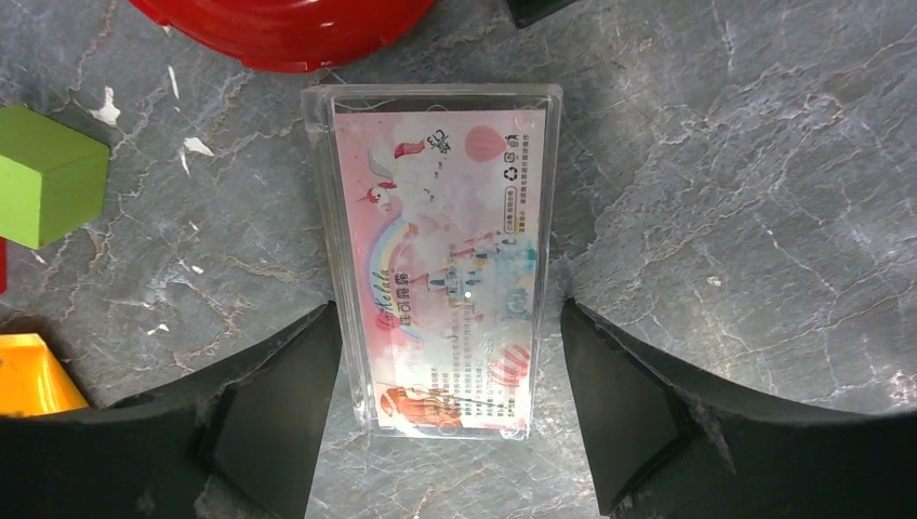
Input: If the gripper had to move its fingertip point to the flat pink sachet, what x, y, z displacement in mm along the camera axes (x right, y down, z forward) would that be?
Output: (-2, -17, -22)
